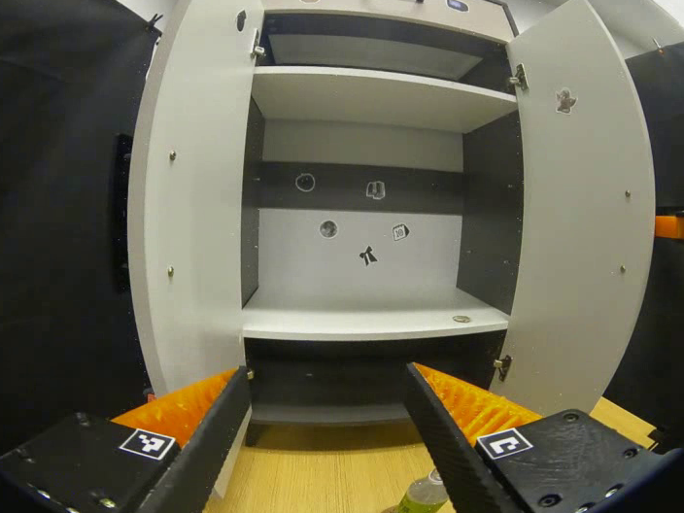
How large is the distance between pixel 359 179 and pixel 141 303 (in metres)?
0.602

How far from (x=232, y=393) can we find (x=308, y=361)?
60.9 cm

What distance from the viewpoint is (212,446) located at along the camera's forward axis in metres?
0.088

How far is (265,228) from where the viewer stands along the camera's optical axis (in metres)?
0.691

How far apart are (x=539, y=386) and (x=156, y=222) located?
541mm

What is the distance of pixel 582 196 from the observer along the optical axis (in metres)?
0.324

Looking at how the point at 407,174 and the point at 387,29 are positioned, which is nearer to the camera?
the point at 387,29

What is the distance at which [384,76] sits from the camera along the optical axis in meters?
0.416

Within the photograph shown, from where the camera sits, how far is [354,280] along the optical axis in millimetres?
736

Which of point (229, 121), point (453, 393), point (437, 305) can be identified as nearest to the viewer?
point (453, 393)

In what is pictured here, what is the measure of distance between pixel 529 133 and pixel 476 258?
0.340 meters

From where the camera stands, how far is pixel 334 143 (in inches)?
26.68

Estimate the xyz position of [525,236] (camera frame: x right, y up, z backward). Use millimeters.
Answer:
(317, 33, -470)

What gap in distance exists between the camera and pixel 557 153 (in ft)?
1.199

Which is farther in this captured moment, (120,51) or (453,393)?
(120,51)

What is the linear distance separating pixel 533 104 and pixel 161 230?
1.860 feet

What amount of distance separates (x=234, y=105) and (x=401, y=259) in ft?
1.792

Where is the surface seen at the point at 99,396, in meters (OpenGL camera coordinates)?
(-0.802, -0.566, -0.704)

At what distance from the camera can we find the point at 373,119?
2.076 ft

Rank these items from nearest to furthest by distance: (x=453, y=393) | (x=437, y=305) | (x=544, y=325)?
(x=453, y=393), (x=544, y=325), (x=437, y=305)

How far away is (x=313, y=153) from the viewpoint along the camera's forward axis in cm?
67.6

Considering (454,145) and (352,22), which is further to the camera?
(454,145)

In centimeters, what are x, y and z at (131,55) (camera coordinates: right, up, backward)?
(-75.5, 80.3, -69.0)
